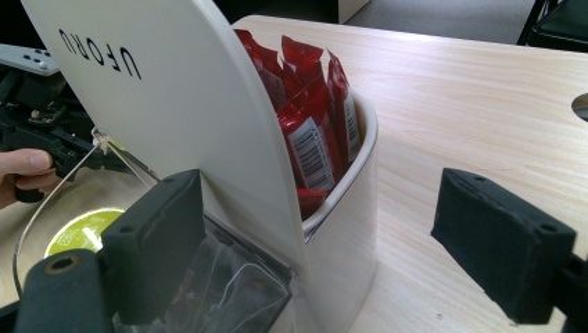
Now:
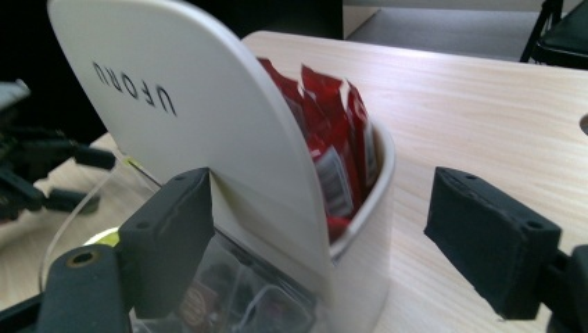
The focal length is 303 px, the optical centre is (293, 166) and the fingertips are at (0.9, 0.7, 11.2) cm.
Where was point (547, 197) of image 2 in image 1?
[536, 179]
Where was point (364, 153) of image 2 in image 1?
[344, 125]
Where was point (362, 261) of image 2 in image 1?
[342, 238]
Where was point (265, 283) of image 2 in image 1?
[244, 262]
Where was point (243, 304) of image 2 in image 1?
[221, 283]
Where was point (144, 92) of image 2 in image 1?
[110, 56]
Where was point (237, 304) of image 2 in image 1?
[216, 283]
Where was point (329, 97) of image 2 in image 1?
[309, 67]
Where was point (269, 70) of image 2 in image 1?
[248, 41]
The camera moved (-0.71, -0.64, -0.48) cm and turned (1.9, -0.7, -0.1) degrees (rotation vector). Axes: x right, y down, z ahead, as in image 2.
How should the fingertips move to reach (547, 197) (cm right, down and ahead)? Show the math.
Same point in image 1: (536, 179)
Lens distortion: small
Corrected for the turn = (536, 179) rotated by (-1.9, 0.7, 0.1) degrees = (543, 190)
Disparity in y = 190 − 197 = -7 px, too small to triangulate
Depth by eye ≈ 23.2 cm
Right of the camera ≈ 19.7 cm
Down from the camera ≈ 2.4 cm
From the fingertips = (right, down, depth) − fingertips = (19.7, 2.4, 23.2) − (0.9, 0.7, 11.2) = (18.8, 1.7, 12.0) cm
Would closing now pinch that exact spot? no
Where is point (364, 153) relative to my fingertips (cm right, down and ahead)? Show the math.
Same point in image 1: (344, 125)
Lens distortion: small
Corrected for the turn = (344, 125) rotated by (-1.9, 0.7, 0.1) degrees = (348, 135)
Disparity in y = 135 − 153 = -18 px
Pixels from centre = 135 − 166 = -31 px
Depth = (focal length × move down − pixels from centre × move ahead) / disparity = (303 × (-0.64) − (-31) × (-0.48)) / (-18) = (-193.92 − 14.88) / (-18) = -208.8 / (-18) = 11.6 cm
Right of the camera = (x − centre x) × depth / focal length = (364 − 293) × 11.6 / 303 = 2.7 cm
Down from the camera = (y − centre y) × depth / focal length = (153 − 166) × 11.6 / 303 = -0.5 cm
From the fingertips = (right, down, depth) − fingertips = (2.7, -0.5, 11.6) − (0.9, 0.7, 11.2) = (1.8, -1.2, 0.4) cm
Would closing now pinch that exact spot? maybe
